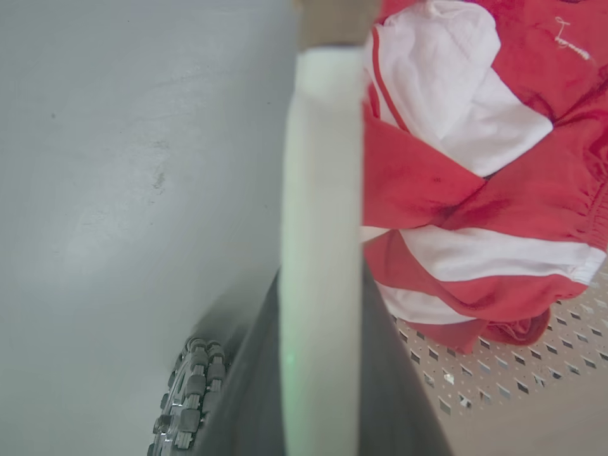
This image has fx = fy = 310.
- How far off is the spot at <482, 101> from the spot at <107, 263>? Report lengths in centimeters. Digits only.
= 26.0
- How long would a straight line from the spot at <535, 379> to the spot at <541, 425> be? Report lengths in centimeters. Digits only.
= 3.0
- How far is the spot at <201, 118> from where the picture was taken? Report lengths in centimeters. Digits only.
= 18.8
- Estimate depth: the spot at <71, 430>. Report lengths in centimeters. Digits only.
= 27.6
- How much more distant than the spot at <218, 18> is the spot at <107, 263>? Report lengths in centimeters. Digits only.
= 5.1
- Give the depth of the spot at <535, 379> relative to the camera. Report lengths in centimeters. Digits only.
= 17.9
